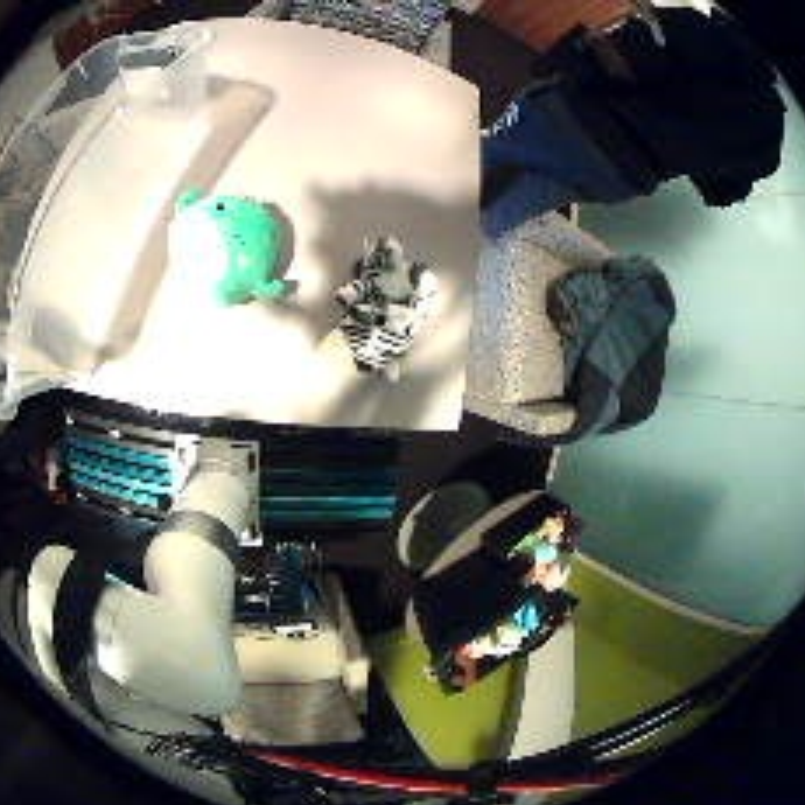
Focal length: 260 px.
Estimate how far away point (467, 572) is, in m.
0.72
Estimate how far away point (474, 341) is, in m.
1.11
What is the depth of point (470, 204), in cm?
43.3
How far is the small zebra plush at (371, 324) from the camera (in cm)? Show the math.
True span ≈ 14.1 cm
Opposite edges: (353, 358), (406, 263)
Span in the image = sqrt((406 - 353)^2 + (358 - 263)^2) = 109 px
Depth = focal length * true span / span in the image = 260 * 14.1 / 109 = 33.6 cm
